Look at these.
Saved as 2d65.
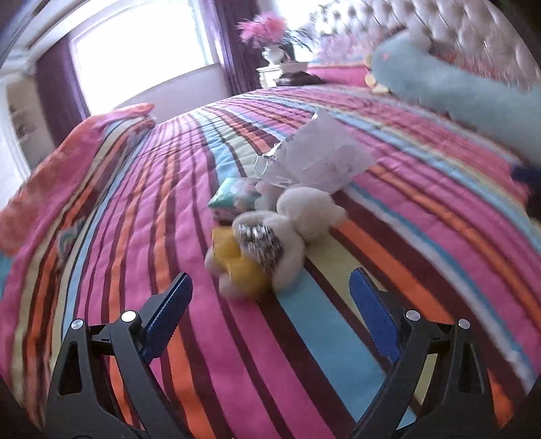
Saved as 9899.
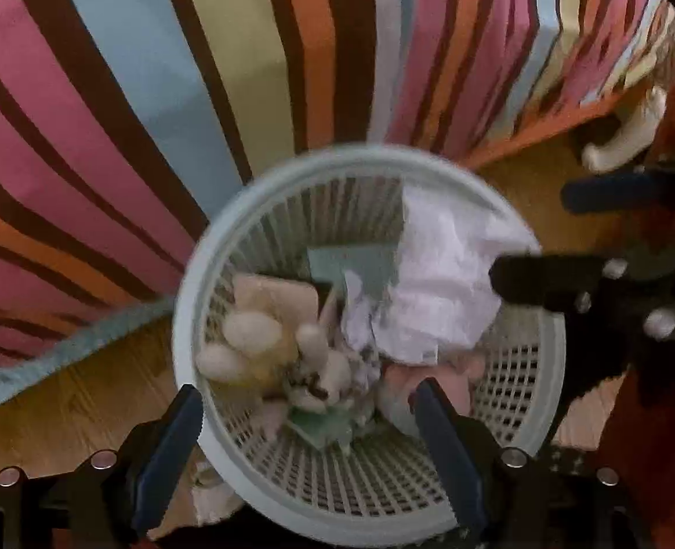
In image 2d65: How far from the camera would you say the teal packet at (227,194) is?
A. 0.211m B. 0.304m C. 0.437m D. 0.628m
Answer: A.
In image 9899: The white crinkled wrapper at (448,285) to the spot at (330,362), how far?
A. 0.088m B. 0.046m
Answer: A.
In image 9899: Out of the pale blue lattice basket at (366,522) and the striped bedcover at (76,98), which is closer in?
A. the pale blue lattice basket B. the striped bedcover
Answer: B.
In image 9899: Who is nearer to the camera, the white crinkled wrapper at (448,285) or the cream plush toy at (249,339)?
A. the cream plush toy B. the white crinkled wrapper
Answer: A.
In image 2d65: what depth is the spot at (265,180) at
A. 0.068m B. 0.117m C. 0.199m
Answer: C.
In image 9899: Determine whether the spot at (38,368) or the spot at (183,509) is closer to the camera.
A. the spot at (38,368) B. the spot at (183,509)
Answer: A.
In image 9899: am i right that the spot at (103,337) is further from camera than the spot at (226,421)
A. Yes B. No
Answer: A.
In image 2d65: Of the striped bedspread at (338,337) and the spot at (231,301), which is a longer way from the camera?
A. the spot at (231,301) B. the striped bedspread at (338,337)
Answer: A.
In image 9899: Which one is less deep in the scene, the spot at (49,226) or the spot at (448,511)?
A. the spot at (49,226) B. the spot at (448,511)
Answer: A.
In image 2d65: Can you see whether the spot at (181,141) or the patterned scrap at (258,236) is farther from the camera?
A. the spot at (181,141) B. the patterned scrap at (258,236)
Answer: A.
